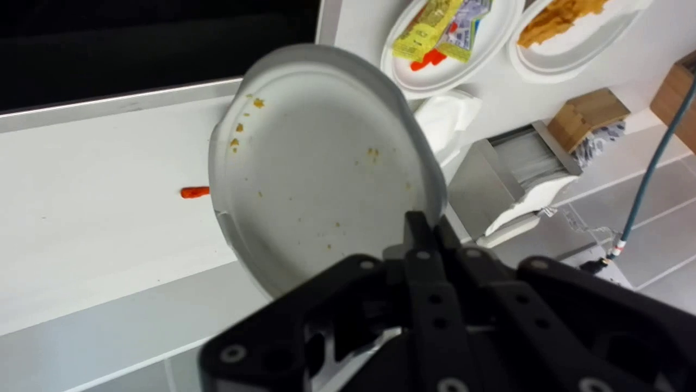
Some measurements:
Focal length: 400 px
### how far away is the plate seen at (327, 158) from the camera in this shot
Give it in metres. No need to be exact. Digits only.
0.20

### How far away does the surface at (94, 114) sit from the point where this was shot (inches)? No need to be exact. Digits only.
12

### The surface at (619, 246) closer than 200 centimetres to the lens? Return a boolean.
True

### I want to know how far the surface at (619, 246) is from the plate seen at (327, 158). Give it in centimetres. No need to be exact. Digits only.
77

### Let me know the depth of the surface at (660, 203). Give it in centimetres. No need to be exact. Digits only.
95

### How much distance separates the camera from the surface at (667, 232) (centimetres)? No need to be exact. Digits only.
93

